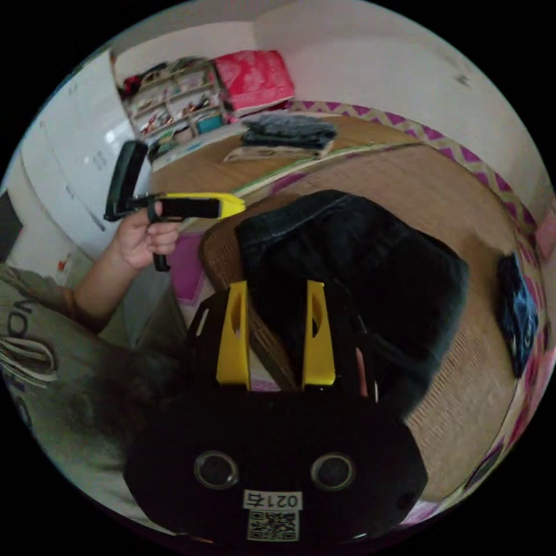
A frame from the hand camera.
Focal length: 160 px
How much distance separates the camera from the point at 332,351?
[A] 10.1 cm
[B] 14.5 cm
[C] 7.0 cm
[C] 7.0 cm

